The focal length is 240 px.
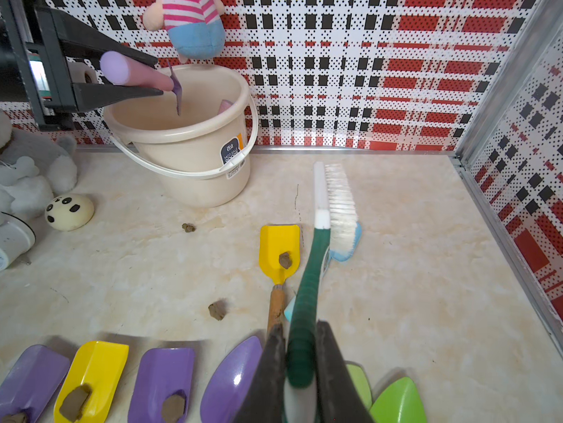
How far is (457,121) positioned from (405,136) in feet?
0.378

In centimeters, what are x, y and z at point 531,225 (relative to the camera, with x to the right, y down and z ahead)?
(46.9, 2.4, 40.9)

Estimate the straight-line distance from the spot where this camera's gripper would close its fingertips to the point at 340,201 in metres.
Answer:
0.091

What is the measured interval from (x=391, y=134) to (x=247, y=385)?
56.7 centimetres

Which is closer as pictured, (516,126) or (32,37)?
(32,37)

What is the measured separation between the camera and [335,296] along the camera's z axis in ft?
1.180

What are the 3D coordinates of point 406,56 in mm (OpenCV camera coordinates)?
(253, -289, 452)

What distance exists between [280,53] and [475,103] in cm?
44.0

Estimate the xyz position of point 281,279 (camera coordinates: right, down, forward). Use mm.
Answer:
(2, 100, 376)

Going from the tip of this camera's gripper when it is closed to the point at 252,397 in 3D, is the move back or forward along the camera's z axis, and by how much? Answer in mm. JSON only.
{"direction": "back", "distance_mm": 32}

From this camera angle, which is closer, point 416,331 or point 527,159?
point 416,331

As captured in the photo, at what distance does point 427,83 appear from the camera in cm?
48.1

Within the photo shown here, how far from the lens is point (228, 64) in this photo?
1.651 feet

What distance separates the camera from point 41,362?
1.074 ft

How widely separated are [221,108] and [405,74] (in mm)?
385

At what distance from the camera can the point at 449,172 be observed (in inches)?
19.86

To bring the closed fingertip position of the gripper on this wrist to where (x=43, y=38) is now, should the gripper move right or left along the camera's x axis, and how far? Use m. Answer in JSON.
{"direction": "left", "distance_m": 0.190}

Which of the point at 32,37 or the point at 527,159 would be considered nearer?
the point at 32,37

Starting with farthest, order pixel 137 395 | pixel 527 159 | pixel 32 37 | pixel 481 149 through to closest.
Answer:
pixel 481 149 → pixel 527 159 → pixel 137 395 → pixel 32 37

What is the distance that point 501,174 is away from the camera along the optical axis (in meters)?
0.475

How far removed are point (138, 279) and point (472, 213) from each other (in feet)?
2.012

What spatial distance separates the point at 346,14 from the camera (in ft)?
1.363

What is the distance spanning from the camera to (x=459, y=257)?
15.00 inches

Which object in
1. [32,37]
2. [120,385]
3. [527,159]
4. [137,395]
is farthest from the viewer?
[527,159]

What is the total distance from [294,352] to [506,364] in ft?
1.253

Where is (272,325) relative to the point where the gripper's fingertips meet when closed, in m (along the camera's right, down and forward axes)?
(-0.019, 0.091, 0.222)

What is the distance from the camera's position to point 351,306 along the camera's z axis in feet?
1.148
